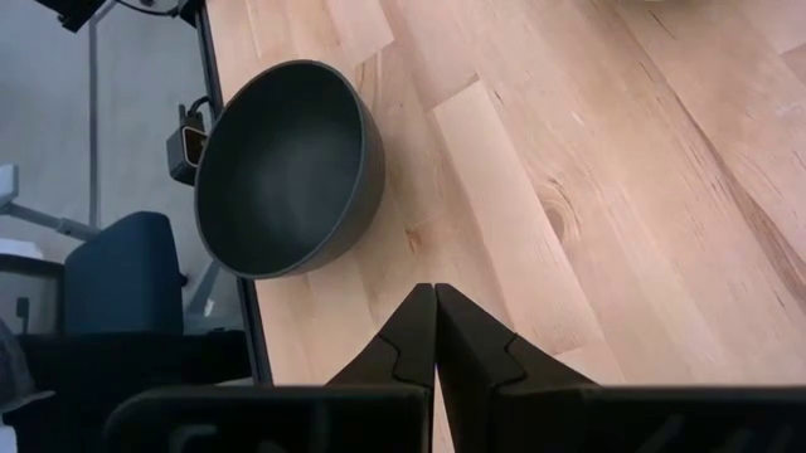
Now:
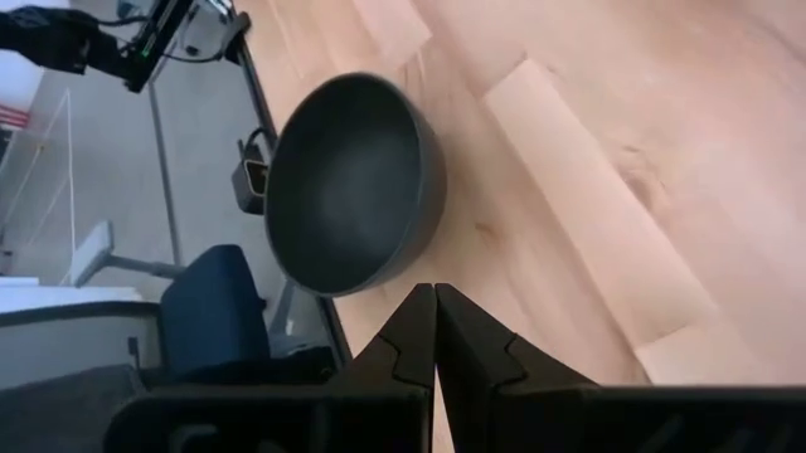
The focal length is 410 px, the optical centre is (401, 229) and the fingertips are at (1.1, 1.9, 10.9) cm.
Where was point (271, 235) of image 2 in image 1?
[198, 208]
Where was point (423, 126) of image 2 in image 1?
[368, 125]
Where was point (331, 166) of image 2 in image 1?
[273, 149]
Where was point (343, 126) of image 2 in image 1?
[291, 111]
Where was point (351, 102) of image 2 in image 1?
[303, 88]
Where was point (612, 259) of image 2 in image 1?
[523, 280]
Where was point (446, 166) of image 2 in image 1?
[385, 168]
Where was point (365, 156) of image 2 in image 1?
[308, 145]
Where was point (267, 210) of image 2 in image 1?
[199, 182]
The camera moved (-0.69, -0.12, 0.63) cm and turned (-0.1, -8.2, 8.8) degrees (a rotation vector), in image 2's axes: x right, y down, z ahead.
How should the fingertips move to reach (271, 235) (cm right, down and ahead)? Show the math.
Match in image 1: (198, 208)
Lens distortion: small
Without the rotation = (198, 208) rotated by (0.1, 8.2, -8.8) degrees = (266, 234)
Disparity in x = 266 - 271 = -5 px, too small to triangulate
Depth ~ 31.2 cm
Right of the camera = (x - centre x) * depth / focal length = (271 - 401) * 31.2 / 410 = -9.9 cm
Down from the camera = (y - centre y) * depth / focal length = (235 - 229) * 31.2 / 410 = 0.5 cm
Offset = (right, down, depth) - fingertips = (-9.9, 0.5, 31.2) - (1.1, 1.9, 10.9) = (-11.0, -1.4, 20.3) cm
Between the fingers? no
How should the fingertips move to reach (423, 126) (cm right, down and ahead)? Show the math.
Match in image 1: (368, 125)
Lens distortion: small, but the parallax is too slight for a reliable depth
Depth ~ 24.2 cm
Right of the camera = (x - centre x) * depth / focal length = (423 - 401) * 24.2 / 410 = 1.3 cm
Down from the camera = (y - centre y) * depth / focal length = (126 - 229) * 24.2 / 410 = -6.1 cm
Offset = (right, down, depth) - fingertips = (1.3, -6.1, 24.2) - (1.1, 1.9, 10.9) = (0.2, -8.0, 13.3) cm
Between the fingers? no
